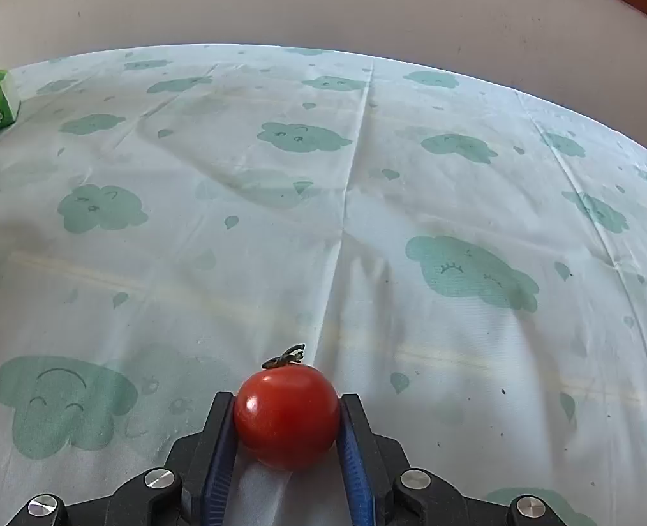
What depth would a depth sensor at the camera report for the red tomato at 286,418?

about 9.8cm

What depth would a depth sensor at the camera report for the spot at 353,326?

about 15.2cm

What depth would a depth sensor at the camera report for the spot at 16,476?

about 9.0cm

